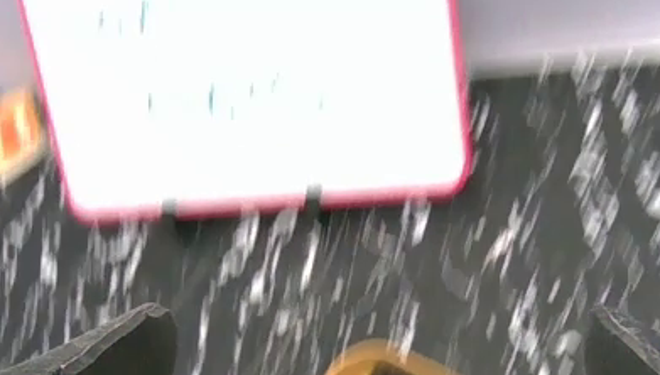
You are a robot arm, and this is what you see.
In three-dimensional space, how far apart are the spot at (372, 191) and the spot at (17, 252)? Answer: approx 0.405 m
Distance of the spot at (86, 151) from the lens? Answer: Somewhere near 0.761 m.
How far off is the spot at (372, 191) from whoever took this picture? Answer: 0.670 m from the camera.
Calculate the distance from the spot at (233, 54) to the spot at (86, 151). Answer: Looks like 0.192 m.
